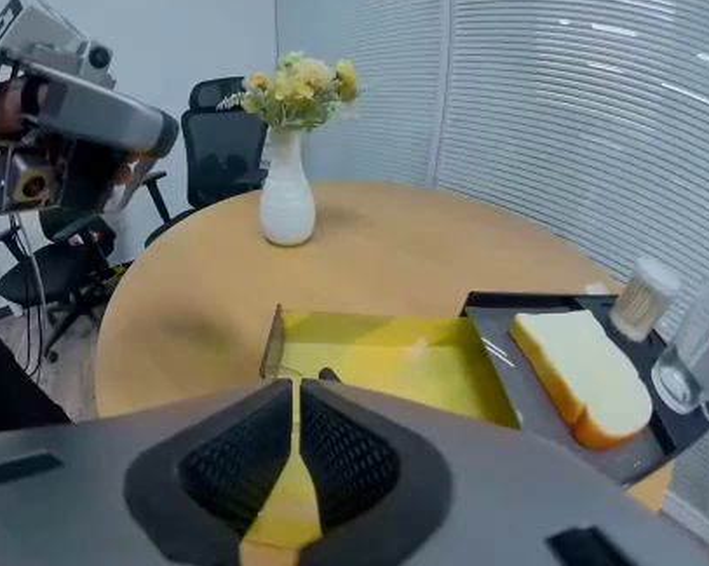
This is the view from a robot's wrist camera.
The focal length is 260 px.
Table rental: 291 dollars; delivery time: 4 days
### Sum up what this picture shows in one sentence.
A gripper reaches over a round wooden table set with a vase of flowers, an open yellow container and a dark tray of items, in a room with office chairs and blinds.

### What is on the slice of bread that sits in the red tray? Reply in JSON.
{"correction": "The tray holding the bread is black or dark grey, not red.", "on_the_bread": "nothing visible"}

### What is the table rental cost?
The table rental costs 291 dollars.

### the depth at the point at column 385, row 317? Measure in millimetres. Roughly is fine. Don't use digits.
Two hundred seventy-seven millimetres

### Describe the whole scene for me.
A round wooden table holds a white vase of yellow and cream flowers, an open yellow box and a dark tray with a slice of bread, a container of toothpicks and a clear glass. Black office chairs stand behind the table, and white blinds cover the area on the right. A gripper is in the foreground, and part of another robotic device shows at the upper left.

